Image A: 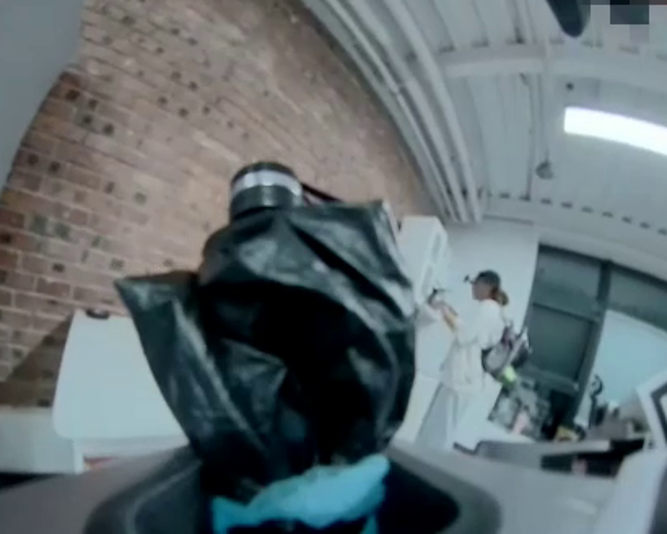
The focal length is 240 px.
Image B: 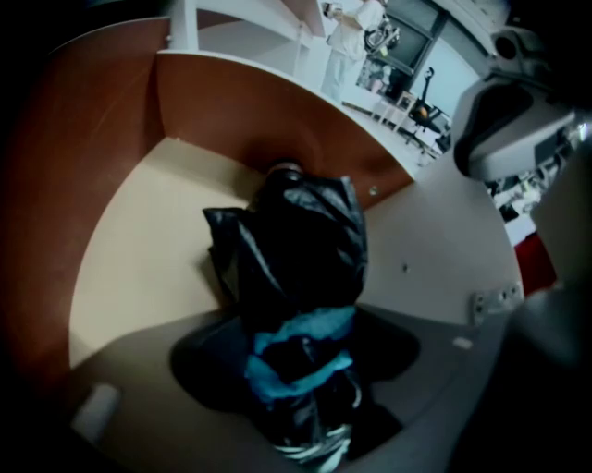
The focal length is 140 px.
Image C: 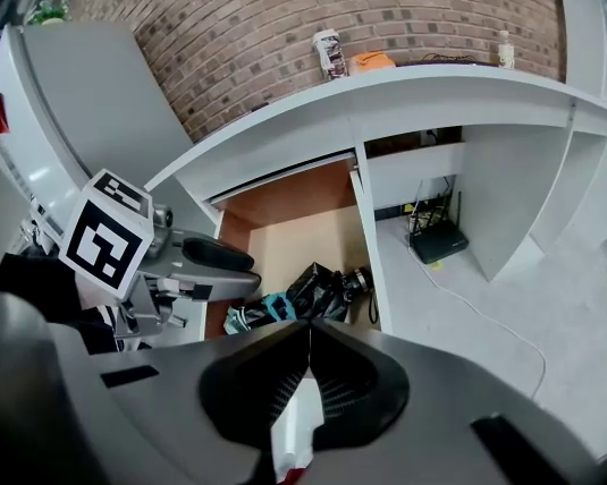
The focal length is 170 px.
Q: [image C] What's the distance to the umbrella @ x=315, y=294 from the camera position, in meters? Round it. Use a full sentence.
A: The image puts the umbrella @ x=315, y=294 at a depth of 0.2 metres.
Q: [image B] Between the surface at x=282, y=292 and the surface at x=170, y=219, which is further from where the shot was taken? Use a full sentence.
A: Of the surface at x=170, y=219 and the surface at x=282, y=292, the one sitting further away is the surface at x=170, y=219.
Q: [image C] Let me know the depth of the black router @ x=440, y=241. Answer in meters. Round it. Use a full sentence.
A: The camera's distance to the black router @ x=440, y=241 comes out to 0.7 metres.
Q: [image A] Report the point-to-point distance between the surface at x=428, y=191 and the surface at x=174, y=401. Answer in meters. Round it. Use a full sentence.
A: In the real scene, the surface at x=428, y=191 and the surface at x=174, y=401 are separated by 2.8 metres, point to point.
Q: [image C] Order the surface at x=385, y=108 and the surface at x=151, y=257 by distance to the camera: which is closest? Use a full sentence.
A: The surface at x=385, y=108 and the surface at x=151, y=257 differ in depth, and the closer of them is the surface at x=151, y=257.
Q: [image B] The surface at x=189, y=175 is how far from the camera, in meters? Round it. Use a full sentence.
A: The camera is separated from the surface at x=189, y=175 by 0.1 metres.
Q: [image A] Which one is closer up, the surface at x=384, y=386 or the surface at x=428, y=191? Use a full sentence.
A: Out of the surface at x=384, y=386 and the surface at x=428, y=191, closest to the camera is the surface at x=384, y=386.
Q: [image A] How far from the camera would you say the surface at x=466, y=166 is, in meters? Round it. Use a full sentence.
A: The surface at x=466, y=166 is at a depth of 2.0 metres.
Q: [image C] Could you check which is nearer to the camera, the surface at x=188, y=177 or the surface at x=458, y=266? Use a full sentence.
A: Looking at the surface at x=188, y=177 and the surface at x=458, y=266, what sits nearer the lens is the surface at x=188, y=177.
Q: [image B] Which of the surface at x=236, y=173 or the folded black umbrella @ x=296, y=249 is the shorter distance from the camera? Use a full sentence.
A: Of the surface at x=236, y=173 and the folded black umbrella @ x=296, y=249, nearest the camera position is the folded black umbrella @ x=296, y=249.
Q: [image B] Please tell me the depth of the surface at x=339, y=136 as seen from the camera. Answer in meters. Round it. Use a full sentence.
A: From where the picture was taken, the surface at x=339, y=136 is about 0.1 metres away.
